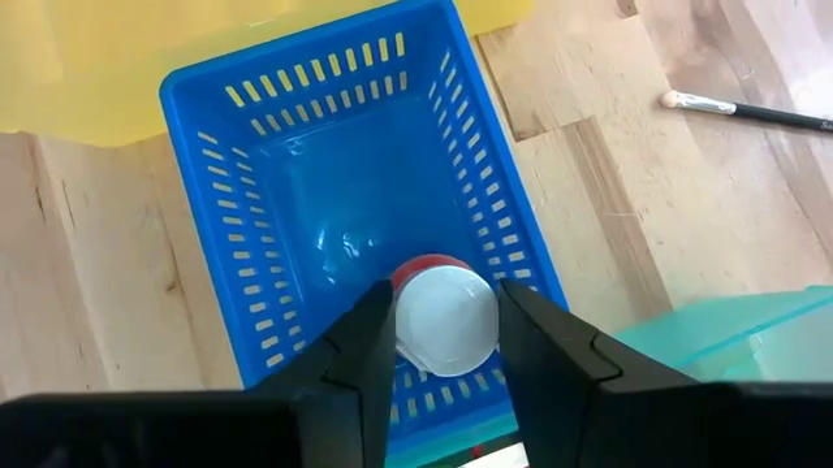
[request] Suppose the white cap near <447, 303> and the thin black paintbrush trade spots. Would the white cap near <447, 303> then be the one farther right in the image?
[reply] yes
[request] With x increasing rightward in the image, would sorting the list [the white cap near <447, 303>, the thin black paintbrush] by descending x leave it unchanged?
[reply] no
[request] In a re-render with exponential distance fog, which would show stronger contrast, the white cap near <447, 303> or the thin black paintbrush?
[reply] the white cap
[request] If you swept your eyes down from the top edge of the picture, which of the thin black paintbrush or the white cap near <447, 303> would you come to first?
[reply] the thin black paintbrush
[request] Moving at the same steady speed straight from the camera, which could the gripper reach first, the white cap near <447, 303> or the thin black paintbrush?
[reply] the white cap
